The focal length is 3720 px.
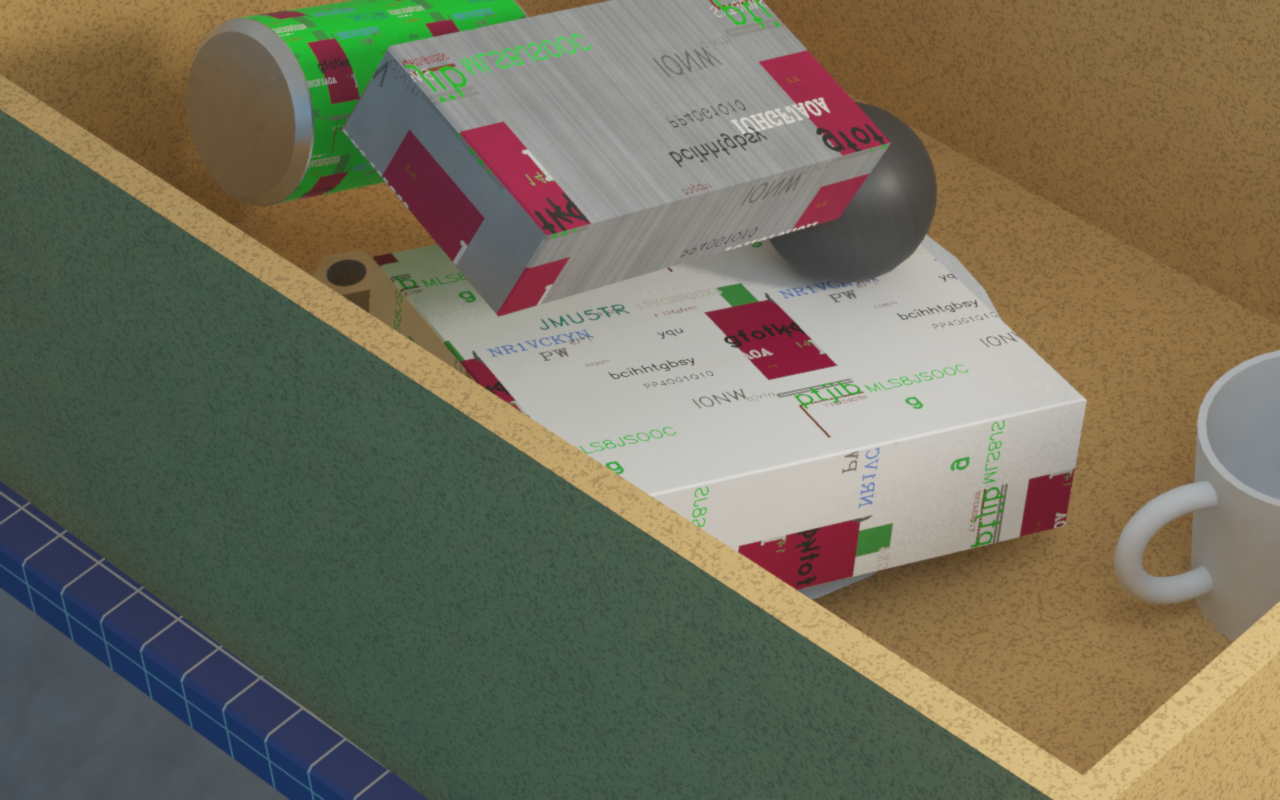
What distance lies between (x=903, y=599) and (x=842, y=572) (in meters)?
0.062

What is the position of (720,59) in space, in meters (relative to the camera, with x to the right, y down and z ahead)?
(0.028, -0.119, 1.297)

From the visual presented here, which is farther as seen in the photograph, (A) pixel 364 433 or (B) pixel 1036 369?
(B) pixel 1036 369

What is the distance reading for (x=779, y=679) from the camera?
3.561 feet

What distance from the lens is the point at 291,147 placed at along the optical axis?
4.190ft

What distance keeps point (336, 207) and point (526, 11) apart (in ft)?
0.456

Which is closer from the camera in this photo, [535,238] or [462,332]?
[535,238]

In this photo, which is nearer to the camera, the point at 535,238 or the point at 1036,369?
the point at 535,238

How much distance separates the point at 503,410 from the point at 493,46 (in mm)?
157

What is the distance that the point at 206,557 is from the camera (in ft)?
4.410

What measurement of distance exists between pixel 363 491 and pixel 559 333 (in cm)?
14.0

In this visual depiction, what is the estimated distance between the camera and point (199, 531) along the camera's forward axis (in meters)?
1.336

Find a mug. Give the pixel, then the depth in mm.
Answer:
[1222,507], 1304 mm

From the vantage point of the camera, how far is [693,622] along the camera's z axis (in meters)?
1.105

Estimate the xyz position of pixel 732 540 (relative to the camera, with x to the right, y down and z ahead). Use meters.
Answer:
(0.032, 0.048, 1.279)

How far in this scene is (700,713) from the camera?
113.2 cm

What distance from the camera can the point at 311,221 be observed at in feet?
5.080

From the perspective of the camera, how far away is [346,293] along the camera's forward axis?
1.493 m
